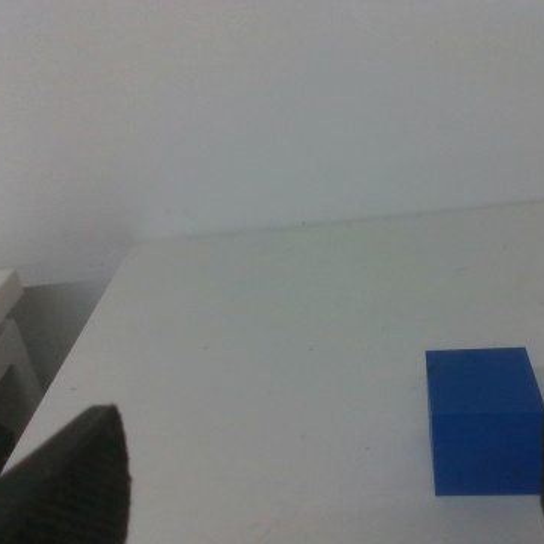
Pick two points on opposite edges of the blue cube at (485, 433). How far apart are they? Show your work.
True span: about 6.9 cm
Edge pixels: (484, 349), (486, 495)
Span in pixels = sqrt((486 - 484)^2 + (495 - 349)^2) = 146 px
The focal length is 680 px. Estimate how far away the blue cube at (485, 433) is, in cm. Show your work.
Distance from the camera = focal length * true span / span in pixels = 680 * 6.9 / 146 = 32.1 cm
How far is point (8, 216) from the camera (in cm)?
65.7
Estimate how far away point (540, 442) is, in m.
0.31
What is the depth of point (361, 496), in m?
0.34
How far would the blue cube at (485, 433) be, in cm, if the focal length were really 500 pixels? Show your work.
Distance from the camera = focal length * true span / span in pixels = 500 * 6.9 / 146 = 23.6 cm
